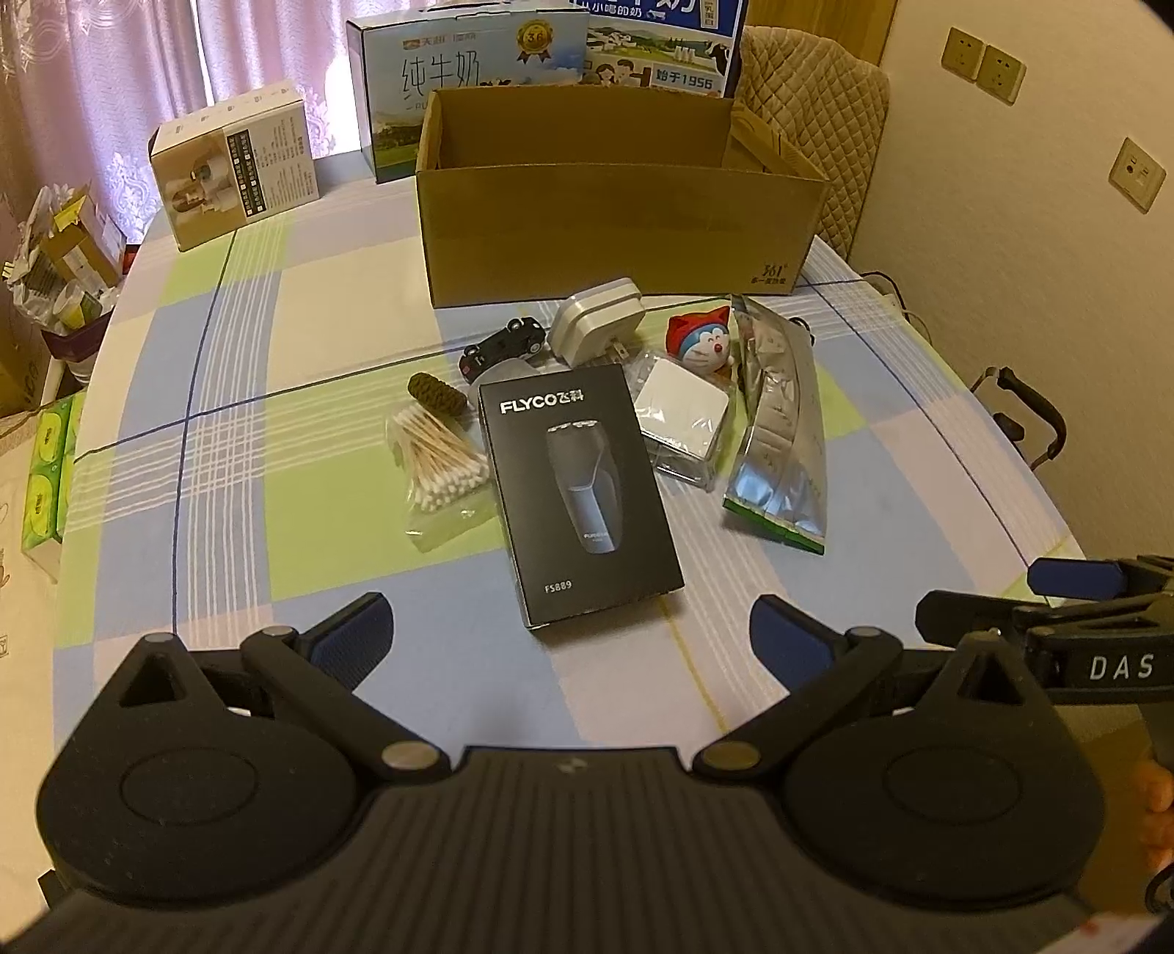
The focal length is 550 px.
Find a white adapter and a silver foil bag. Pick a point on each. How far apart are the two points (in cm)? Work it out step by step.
White adapter: pixel (599, 323), depth ≈ 36.1 cm
Silver foil bag: pixel (782, 434), depth ≈ 31.6 cm
Offset in the image plane ≈ 13.4 cm
Depth offset = 36.1 − 31.6 = 4.5 cm
Straight-line distance = √(offset in the image plane² + depth offset²) = √(13.4² + 4.5²) = 14.1 cm
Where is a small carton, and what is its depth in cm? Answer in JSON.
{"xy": [235, 177], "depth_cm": 45.4}
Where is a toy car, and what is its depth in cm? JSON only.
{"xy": [503, 346], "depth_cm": 39.3}
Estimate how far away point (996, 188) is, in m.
0.631
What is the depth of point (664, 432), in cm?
33.7
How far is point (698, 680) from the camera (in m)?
0.274
